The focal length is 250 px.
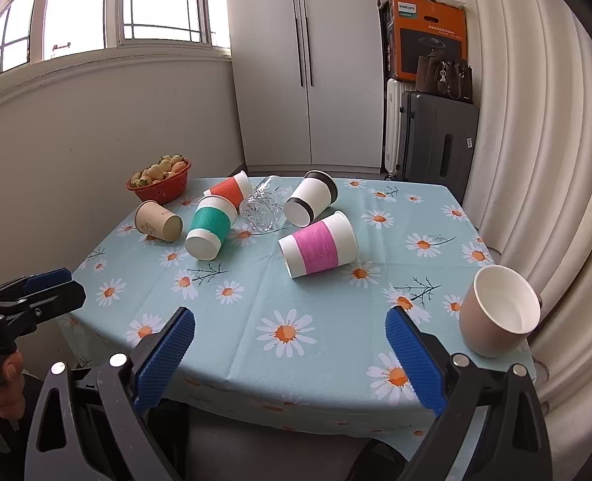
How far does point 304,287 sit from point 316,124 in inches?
58.83

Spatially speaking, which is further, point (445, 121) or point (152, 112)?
point (445, 121)

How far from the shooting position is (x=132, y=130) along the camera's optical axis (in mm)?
741

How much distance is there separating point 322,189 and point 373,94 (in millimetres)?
1334

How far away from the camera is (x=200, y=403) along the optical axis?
1.127 ft

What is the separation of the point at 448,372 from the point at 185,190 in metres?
0.677

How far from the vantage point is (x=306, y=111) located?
149.4 centimetres

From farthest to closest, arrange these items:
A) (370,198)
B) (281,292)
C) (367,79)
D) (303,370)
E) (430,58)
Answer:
(367,79) > (430,58) > (370,198) > (281,292) > (303,370)

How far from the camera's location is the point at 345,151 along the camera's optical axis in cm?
162.2

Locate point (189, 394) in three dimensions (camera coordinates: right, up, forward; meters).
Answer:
(-0.173, -0.254, 0.316)

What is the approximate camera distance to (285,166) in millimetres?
1773

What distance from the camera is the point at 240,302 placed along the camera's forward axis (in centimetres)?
30.5

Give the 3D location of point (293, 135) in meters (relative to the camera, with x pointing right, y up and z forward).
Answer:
(-0.017, 0.742, 1.617)

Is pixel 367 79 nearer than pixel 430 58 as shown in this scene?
No

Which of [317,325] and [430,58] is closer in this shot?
[317,325]

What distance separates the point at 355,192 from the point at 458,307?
0.338m

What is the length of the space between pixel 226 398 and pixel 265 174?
5.577 feet

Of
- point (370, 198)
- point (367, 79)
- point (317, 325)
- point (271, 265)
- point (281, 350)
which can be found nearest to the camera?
point (281, 350)

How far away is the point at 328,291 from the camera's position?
310 millimetres

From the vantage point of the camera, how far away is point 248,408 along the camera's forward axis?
272 millimetres

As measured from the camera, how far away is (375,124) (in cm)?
145.2

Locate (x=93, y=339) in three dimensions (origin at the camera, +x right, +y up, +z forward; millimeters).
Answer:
(-348, -170, 286)
